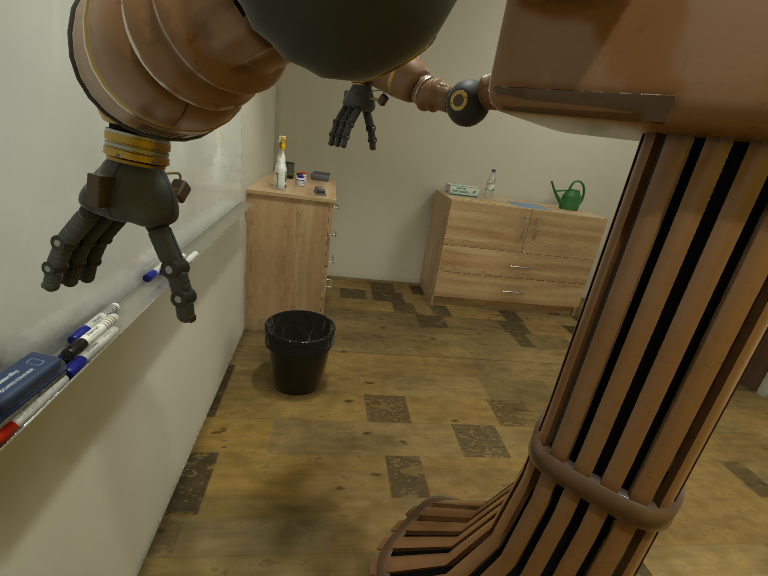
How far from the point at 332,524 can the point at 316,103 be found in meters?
2.60

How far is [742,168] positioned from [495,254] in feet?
8.45

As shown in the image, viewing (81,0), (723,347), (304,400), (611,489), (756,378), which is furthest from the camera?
(756,378)

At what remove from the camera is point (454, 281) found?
296.2cm

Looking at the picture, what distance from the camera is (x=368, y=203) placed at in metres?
3.13

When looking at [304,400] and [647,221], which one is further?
[304,400]

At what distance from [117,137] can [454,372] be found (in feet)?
6.54

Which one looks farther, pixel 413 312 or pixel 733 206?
pixel 413 312

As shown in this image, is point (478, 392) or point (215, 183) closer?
point (215, 183)

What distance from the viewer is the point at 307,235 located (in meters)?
2.14

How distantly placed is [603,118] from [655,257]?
0.17 meters

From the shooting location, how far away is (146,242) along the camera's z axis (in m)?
0.91

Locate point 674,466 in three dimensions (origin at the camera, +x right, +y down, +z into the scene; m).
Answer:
(0.362, 0.222, 0.497)

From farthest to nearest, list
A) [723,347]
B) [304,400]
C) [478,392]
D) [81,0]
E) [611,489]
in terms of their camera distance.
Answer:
[478,392]
[304,400]
[611,489]
[723,347]
[81,0]

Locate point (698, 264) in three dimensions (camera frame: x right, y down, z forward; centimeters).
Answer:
(33.5, -2.5, 42.5)

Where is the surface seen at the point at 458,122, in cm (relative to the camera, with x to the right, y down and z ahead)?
(16.9, -37.6, 90.7)

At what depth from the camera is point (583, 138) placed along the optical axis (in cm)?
313.8

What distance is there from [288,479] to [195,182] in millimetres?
1026

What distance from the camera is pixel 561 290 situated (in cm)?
310.0

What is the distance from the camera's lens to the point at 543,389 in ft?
7.03

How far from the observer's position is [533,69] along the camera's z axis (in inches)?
17.71

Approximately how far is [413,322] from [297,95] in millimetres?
1772

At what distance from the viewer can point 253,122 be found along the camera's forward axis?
207.1 cm
